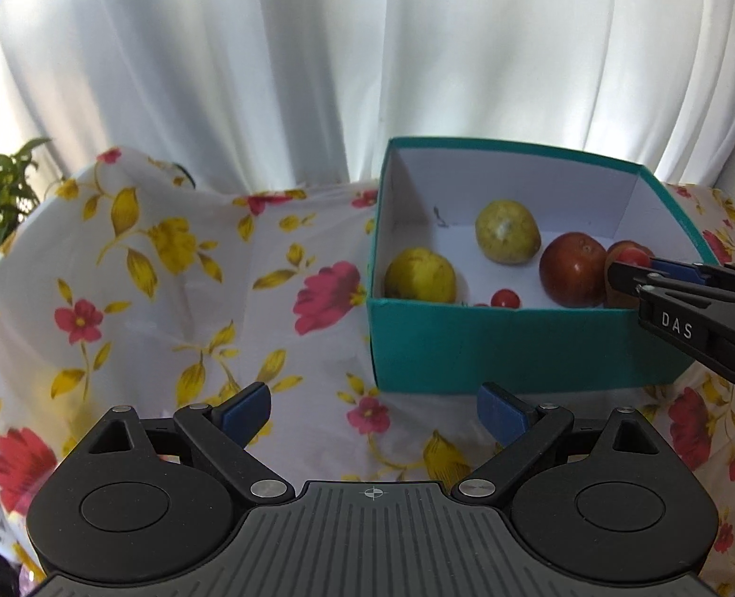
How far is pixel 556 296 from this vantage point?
0.29 meters

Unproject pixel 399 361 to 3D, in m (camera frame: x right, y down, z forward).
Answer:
(0.021, 0.041, 0.225)

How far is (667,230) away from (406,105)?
0.33 meters

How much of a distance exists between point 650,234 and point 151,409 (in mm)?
510

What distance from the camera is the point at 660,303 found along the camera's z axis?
113 millimetres

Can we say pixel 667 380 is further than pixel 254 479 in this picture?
Yes

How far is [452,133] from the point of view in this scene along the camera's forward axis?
415 mm

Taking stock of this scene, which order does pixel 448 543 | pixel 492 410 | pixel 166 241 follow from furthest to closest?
pixel 166 241 > pixel 492 410 > pixel 448 543

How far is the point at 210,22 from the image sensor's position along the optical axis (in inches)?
11.44

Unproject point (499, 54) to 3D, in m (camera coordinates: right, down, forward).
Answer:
(0.157, -0.293, 0.326)

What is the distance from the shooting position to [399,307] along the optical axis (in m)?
0.18

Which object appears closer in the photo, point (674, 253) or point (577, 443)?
point (577, 443)

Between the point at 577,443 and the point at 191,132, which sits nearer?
the point at 577,443

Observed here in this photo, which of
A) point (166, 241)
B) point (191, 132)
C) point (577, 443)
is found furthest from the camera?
point (191, 132)

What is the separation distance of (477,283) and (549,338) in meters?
0.15

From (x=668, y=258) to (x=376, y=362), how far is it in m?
0.31

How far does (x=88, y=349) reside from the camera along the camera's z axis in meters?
0.22

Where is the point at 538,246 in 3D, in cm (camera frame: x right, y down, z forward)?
(16.8, -5.1, 31.5)

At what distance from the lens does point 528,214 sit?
1.020 feet

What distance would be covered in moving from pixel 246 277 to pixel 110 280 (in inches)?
5.77

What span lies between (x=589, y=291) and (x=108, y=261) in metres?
0.43

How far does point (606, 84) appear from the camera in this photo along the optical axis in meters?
0.34

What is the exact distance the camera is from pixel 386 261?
0.977ft
